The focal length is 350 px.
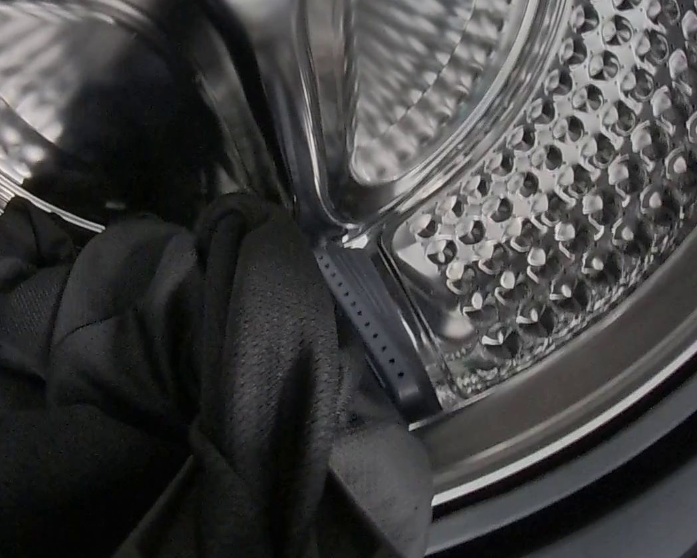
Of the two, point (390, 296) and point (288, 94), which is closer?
point (288, 94)

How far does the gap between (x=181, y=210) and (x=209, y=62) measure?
0.14 m

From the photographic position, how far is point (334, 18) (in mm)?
172

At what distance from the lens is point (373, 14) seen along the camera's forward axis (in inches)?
7.41

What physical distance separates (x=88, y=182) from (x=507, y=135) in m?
0.35

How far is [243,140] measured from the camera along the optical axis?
219 millimetres

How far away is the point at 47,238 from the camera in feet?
0.61

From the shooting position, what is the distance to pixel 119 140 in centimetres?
19.6

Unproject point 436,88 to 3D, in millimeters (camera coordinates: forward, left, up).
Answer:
(264, -78, 151)

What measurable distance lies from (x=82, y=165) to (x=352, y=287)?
22.5cm

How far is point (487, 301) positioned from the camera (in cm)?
24.8

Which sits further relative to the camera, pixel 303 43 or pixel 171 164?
pixel 171 164

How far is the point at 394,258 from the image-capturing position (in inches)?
12.01

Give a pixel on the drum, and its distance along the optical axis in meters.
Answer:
(545, 76), 0.245 meters

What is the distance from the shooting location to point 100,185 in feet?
0.73

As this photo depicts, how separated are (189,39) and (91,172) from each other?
136 mm

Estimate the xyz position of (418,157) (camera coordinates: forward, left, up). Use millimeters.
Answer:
(307, -66, 107)

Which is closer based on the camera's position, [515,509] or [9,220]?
[515,509]
